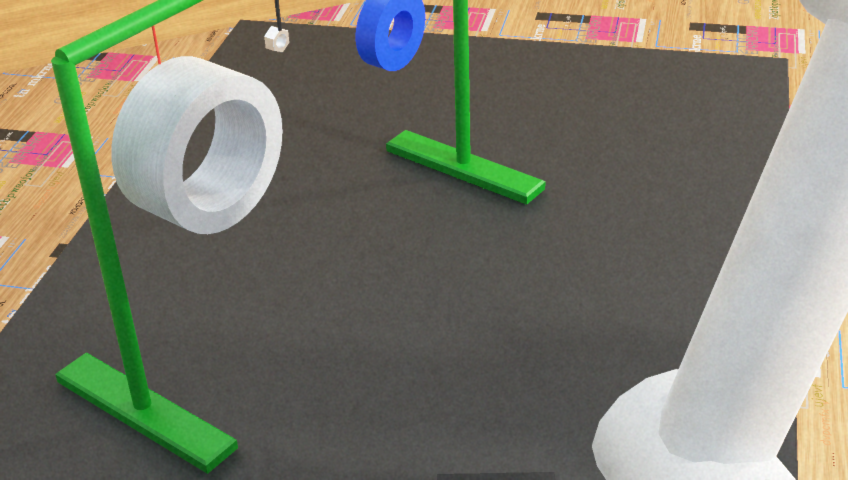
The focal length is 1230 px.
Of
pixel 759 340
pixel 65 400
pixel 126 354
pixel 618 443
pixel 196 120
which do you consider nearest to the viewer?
pixel 759 340

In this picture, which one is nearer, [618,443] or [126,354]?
[618,443]

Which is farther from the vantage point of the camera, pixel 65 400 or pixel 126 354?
pixel 65 400

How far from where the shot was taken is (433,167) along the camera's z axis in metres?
1.146

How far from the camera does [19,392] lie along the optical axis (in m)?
0.921

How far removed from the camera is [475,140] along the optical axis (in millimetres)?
1189

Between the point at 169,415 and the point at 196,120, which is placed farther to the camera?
the point at 169,415

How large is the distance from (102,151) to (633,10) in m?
1.316

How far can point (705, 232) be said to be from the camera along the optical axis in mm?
1054

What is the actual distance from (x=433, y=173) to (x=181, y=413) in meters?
0.371

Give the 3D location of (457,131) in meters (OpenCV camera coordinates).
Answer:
(0.030, -0.098, 1.115)

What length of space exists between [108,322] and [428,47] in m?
0.525

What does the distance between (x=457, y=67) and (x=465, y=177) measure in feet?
0.349

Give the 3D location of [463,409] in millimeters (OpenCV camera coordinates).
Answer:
(29, 122, 890)

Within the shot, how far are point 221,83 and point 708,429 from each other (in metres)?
0.363

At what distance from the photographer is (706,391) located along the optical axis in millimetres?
627

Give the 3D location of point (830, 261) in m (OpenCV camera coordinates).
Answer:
(0.189, 0.010, 0.574)

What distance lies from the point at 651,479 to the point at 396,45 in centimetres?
44.7

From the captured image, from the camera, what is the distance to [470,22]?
2987mm

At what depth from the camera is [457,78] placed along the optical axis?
1082 millimetres

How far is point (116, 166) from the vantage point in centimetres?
78.4

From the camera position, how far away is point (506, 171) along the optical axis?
1.121 meters

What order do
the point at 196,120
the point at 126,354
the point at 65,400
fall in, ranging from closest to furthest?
the point at 196,120
the point at 126,354
the point at 65,400
